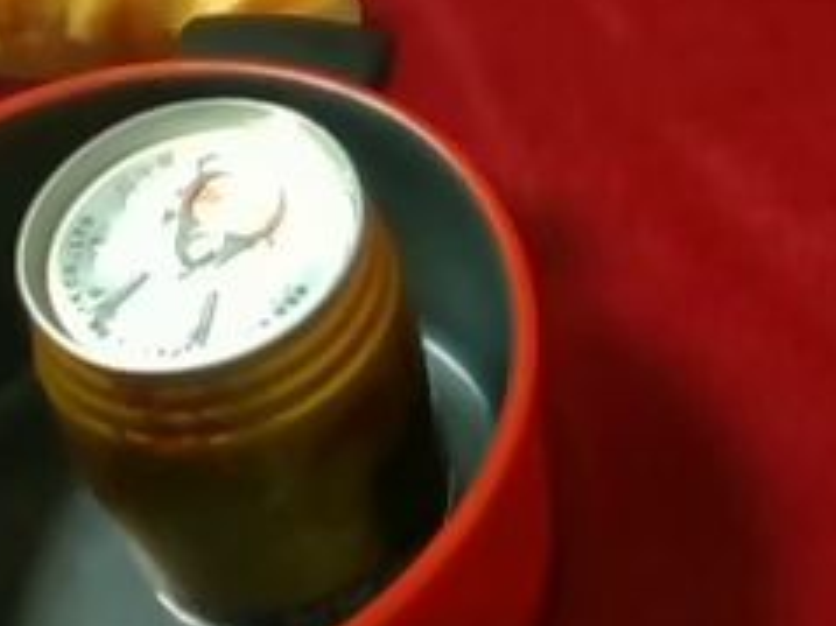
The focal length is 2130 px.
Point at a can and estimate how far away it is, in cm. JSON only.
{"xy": [229, 361], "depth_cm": 35.2}
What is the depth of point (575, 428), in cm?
44.9
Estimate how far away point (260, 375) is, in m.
0.35
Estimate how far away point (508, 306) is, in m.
0.39
